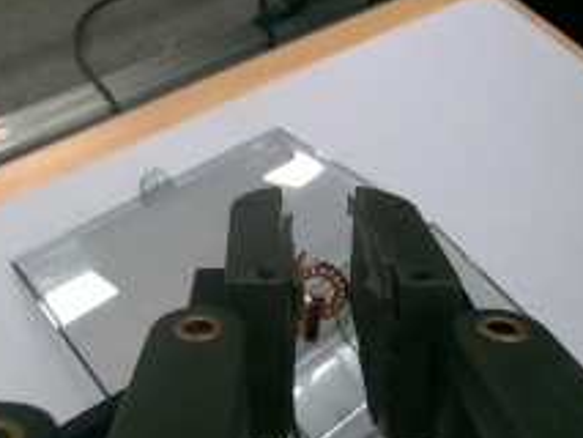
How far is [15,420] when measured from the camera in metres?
0.061

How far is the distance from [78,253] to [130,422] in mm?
275

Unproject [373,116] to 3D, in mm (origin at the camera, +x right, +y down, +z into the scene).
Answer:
(57, -71, 423)

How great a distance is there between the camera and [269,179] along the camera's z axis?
1.171 feet

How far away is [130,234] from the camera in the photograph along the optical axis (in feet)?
1.073

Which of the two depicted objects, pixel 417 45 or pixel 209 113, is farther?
pixel 417 45

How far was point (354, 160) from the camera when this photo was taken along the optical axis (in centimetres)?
39.5

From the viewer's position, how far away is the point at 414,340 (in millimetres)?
83

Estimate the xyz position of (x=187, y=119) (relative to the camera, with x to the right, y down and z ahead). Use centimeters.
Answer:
(-7.0, -6.7, 40.3)

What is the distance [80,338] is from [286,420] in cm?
21.7

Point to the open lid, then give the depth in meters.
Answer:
(151,247), 0.320 meters

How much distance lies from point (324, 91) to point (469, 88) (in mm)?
113

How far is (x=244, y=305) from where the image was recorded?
82mm

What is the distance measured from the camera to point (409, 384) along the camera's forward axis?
0.278 ft

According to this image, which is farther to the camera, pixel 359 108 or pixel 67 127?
pixel 67 127

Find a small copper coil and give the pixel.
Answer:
(321,294)

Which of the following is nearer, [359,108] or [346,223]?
[346,223]

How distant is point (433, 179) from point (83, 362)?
24.6 cm

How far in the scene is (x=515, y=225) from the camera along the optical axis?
0.383 metres
